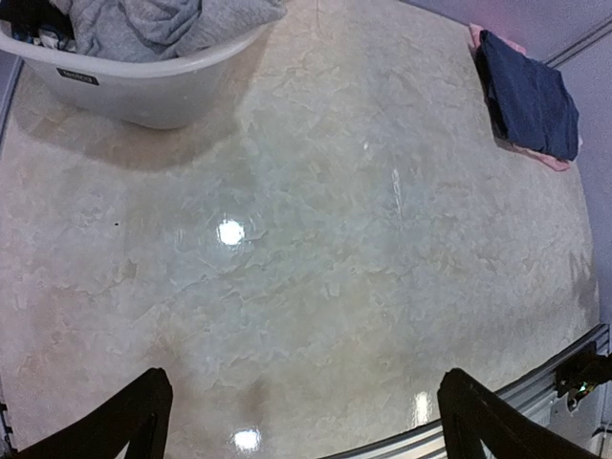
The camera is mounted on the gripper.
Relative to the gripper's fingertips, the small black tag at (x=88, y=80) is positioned 18.7 centimetres left, 10.7 centimetres up and 18.9 centimetres forward.
